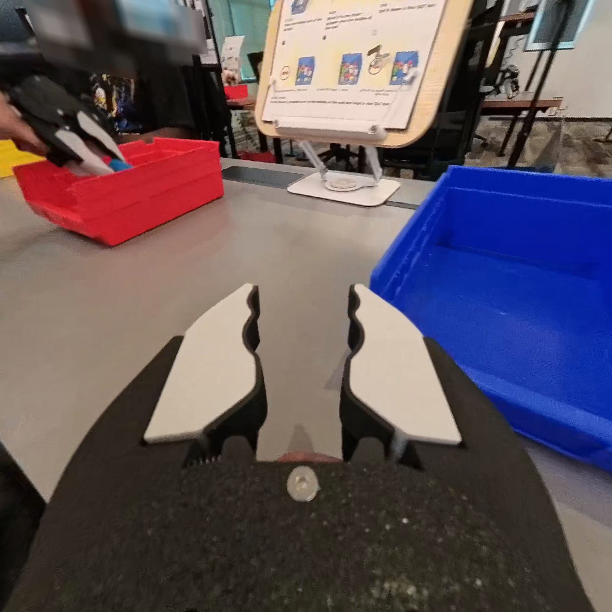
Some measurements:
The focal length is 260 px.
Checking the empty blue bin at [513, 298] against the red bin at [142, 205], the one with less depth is the empty blue bin.
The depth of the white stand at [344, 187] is 56.9 cm.
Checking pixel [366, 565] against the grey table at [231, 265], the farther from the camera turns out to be the grey table at [231, 265].
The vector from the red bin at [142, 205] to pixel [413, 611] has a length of 54.0 cm.
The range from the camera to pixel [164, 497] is 4.7 cm.
